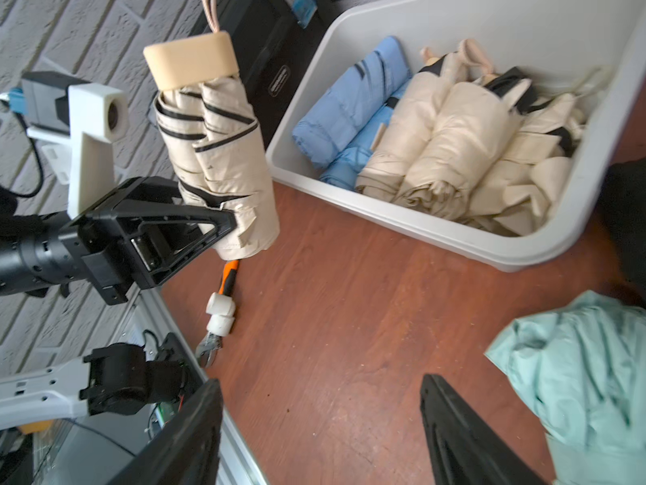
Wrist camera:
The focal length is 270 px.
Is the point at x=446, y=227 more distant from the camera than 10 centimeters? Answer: yep
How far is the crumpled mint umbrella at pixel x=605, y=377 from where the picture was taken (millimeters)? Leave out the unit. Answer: 175
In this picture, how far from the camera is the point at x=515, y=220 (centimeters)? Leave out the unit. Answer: 20.8
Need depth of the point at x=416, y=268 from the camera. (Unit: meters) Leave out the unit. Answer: 0.330
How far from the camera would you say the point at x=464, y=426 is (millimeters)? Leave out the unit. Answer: 71
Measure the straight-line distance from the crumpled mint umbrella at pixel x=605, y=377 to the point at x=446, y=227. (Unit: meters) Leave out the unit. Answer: 0.135
